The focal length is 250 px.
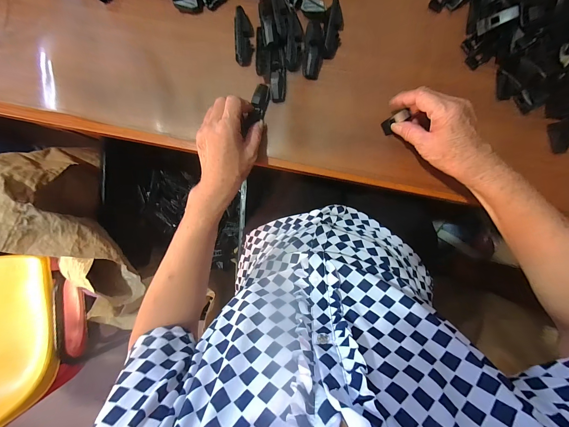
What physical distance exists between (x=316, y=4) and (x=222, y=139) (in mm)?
227

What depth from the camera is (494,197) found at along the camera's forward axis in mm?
273

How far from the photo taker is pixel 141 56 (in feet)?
1.24

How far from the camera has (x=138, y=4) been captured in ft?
1.20

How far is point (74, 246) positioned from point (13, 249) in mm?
81

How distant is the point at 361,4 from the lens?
0.35m

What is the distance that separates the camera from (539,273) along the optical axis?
271mm

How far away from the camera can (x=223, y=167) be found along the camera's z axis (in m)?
0.31

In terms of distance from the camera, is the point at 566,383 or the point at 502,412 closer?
the point at 502,412

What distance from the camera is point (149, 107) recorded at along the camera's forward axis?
1.247ft

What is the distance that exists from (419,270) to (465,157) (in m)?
0.21

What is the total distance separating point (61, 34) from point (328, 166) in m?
0.45

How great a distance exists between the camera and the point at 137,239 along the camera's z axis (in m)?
0.81

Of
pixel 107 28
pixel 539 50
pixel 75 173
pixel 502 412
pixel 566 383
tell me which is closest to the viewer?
pixel 502 412

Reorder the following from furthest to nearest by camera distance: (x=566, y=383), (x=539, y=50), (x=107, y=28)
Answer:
(x=107, y=28)
(x=539, y=50)
(x=566, y=383)

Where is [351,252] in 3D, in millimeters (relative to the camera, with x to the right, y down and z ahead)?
(96, 55, 352)

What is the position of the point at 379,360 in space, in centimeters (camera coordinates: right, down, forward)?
(8.6, 13.2, 22.2)

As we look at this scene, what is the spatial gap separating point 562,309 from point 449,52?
13.53 inches

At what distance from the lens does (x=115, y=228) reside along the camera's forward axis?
2.446 feet

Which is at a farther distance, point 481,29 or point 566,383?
point 481,29

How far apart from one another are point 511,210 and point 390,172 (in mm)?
142

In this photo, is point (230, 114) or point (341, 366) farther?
point (230, 114)

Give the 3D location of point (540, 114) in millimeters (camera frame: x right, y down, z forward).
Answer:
(355, -137, 341)
